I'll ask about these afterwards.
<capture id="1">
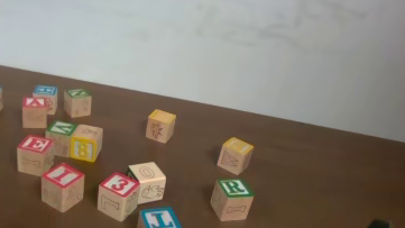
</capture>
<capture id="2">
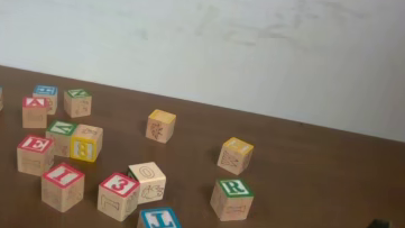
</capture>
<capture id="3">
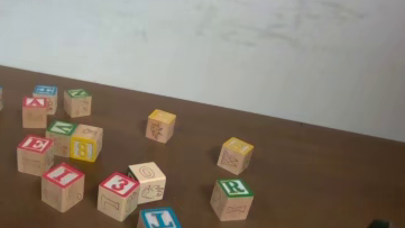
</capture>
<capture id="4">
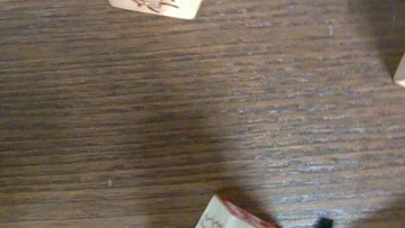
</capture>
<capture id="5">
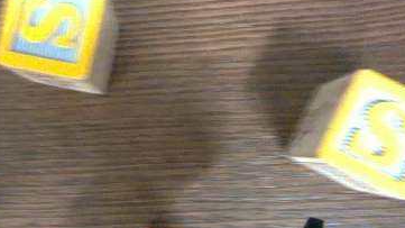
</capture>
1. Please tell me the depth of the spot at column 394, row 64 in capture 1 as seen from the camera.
About 61.1 cm.
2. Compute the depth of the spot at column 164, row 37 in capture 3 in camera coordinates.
About 58.9 cm.
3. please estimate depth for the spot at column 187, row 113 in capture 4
About 13.3 cm.
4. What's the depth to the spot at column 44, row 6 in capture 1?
About 56.6 cm.
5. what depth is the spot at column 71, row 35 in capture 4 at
About 12.7 cm.
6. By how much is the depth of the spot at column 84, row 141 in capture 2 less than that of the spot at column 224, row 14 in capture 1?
17.2 cm.
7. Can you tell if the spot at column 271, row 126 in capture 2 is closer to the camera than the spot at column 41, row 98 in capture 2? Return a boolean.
False
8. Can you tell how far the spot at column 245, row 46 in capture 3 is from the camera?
About 59.7 cm.
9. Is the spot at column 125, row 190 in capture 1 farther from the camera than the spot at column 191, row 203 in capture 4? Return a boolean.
True
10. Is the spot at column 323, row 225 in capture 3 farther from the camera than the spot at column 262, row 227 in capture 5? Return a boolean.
True
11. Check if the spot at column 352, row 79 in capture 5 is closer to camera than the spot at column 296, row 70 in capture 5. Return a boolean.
True
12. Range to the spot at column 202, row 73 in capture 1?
About 61.7 cm.
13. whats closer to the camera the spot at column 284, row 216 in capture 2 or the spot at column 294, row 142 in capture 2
The spot at column 284, row 216 in capture 2.
